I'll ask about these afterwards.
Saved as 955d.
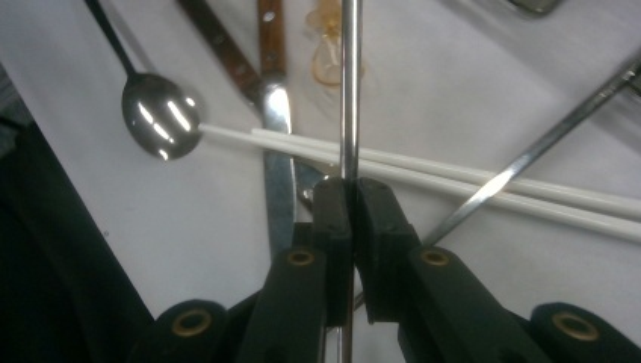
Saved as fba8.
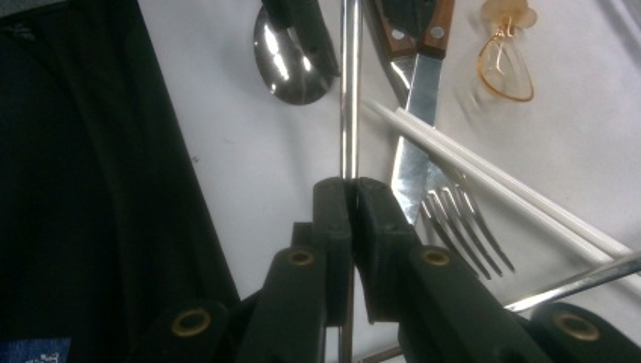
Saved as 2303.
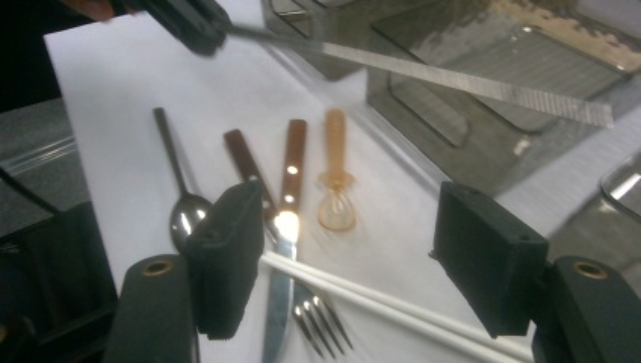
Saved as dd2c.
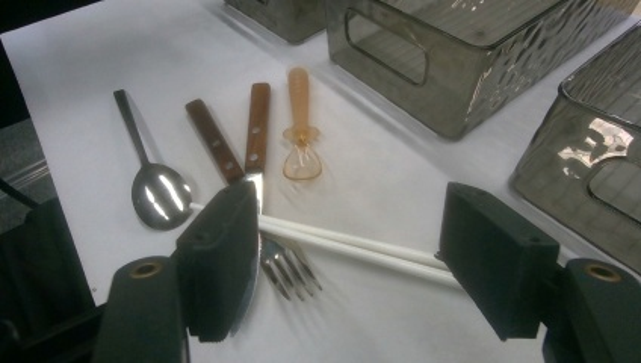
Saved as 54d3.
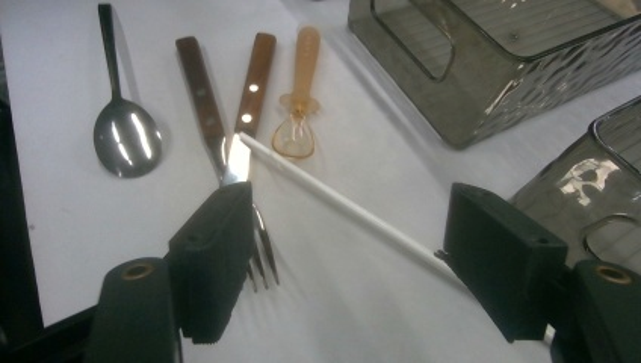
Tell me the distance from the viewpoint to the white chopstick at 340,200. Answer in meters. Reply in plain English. That's 0.197 meters.
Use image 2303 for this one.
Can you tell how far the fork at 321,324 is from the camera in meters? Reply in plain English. The fork at 321,324 sits about 0.198 meters away.
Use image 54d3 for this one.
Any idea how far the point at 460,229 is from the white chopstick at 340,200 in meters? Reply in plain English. About 0.109 meters, straight-line.
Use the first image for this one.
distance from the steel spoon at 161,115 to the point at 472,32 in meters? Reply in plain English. 0.174 meters or so.
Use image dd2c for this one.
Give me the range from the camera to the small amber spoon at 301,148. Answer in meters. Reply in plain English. Approximately 0.246 meters.
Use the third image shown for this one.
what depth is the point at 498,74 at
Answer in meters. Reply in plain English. Approximately 0.339 meters.
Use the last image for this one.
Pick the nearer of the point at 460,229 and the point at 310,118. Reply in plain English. The point at 460,229 is closer.
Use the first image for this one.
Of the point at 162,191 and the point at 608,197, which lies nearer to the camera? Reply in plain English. The nearer one is the point at 608,197.
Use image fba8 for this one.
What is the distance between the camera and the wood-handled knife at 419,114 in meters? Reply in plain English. Its depth is about 0.150 meters.
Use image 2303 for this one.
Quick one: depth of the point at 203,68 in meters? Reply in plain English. 0.360 meters from the camera.
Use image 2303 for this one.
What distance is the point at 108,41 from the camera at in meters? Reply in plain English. Maybe 0.398 meters.
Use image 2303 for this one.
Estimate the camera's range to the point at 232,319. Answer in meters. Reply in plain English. I'd estimate 0.071 meters.
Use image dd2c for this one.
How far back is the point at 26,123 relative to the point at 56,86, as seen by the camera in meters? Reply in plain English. Approximately 0.900 meters.
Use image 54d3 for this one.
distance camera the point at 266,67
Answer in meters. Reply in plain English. It's roughly 0.238 meters from the lens.
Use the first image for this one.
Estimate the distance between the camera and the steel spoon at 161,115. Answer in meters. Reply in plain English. Looks like 0.176 meters.
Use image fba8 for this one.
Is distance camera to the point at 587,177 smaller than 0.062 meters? no
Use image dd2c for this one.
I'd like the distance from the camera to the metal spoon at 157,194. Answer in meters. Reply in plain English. 0.223 meters from the camera.
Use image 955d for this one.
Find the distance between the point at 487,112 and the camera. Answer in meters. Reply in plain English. 0.163 meters from the camera.
